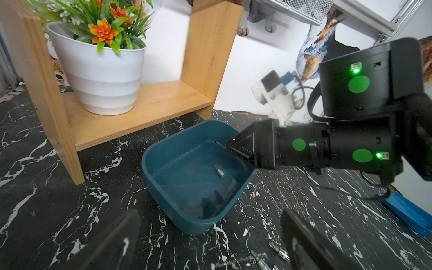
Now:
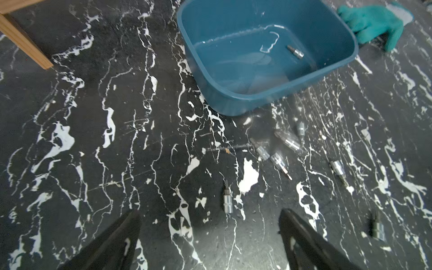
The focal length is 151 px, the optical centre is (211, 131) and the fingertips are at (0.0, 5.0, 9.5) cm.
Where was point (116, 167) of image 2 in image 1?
out of view
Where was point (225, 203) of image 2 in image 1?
out of view
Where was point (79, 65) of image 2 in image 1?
[107, 181]
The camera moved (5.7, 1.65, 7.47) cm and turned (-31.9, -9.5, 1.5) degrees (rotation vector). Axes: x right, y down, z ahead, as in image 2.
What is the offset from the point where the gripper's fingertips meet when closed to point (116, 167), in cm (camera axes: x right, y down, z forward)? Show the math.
Same point in image 1: out of view, so can't triangulate
Depth by eye ≈ 17.9 cm
Right of the camera ≈ -11.2 cm
Down from the camera ≈ 4.0 cm
Offset = (right, down, depth) - fingertips = (-11.2, 4.0, 17.9) - (0.0, 5.0, 9.5) = (-11.2, -1.0, 8.4) cm
Would closing now pinch that exact spot? no
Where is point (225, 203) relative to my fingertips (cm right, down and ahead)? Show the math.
Same point in image 1: out of view, so can't triangulate
Depth by eye ≈ 17.5 cm
Right of the camera ≈ 1.7 cm
Down from the camera ≈ 7.8 cm
Offset = (right, down, depth) - fingertips = (1.7, 7.8, 17.5) - (0.0, 5.0, 9.5) = (1.7, 2.8, 8.0) cm
Would closing now pinch that exact spot? no
